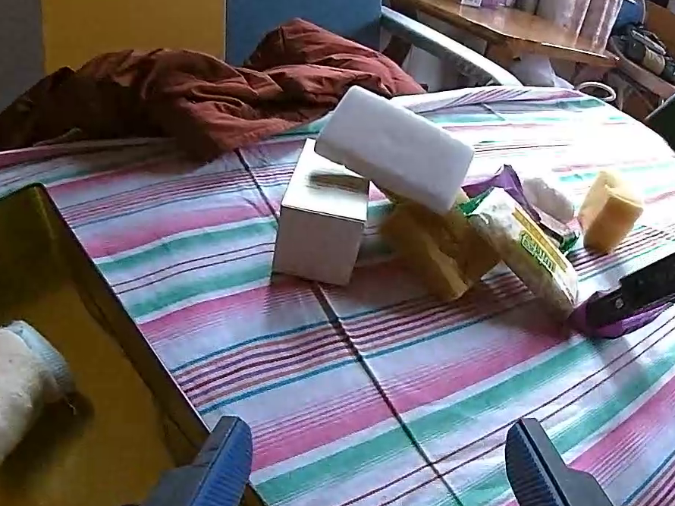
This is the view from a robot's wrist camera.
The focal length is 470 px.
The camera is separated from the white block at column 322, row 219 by 26.1 cm.
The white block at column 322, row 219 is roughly 4.9 cm across.
